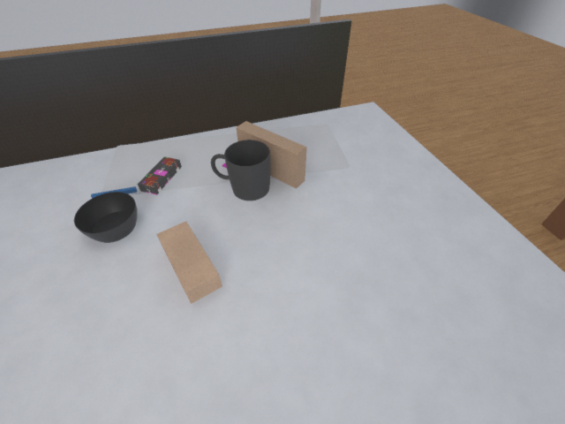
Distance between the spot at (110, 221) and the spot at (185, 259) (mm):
235
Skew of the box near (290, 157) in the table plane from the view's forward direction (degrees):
52
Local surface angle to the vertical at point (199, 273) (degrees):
90
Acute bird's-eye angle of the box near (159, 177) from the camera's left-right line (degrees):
72
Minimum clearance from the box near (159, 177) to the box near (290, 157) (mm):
148
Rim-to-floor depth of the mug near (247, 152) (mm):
96
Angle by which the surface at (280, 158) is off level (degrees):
90
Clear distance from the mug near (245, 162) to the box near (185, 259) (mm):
131
